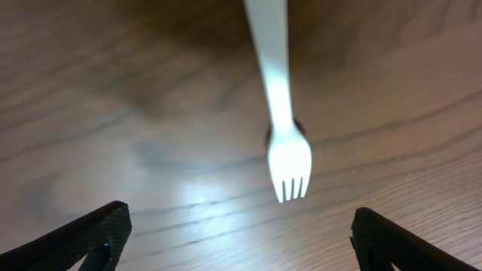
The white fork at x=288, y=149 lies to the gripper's right.
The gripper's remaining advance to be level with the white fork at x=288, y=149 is 64 mm.
